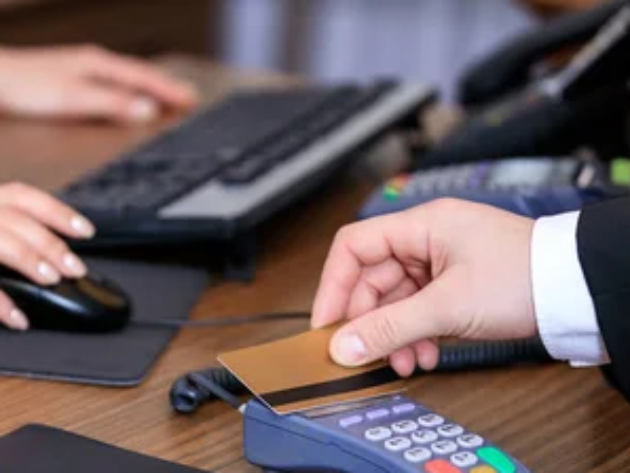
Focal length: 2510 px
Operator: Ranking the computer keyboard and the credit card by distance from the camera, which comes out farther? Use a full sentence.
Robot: Of the pair the computer keyboard and the credit card, the one farther out is the computer keyboard.
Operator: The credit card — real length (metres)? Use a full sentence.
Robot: The longest side of the credit card is approximately 0.09 metres.
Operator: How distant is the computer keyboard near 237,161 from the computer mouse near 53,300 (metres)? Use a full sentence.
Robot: Between the computer mouse near 53,300 and the computer keyboard near 237,161, the distance is 0.29 metres.
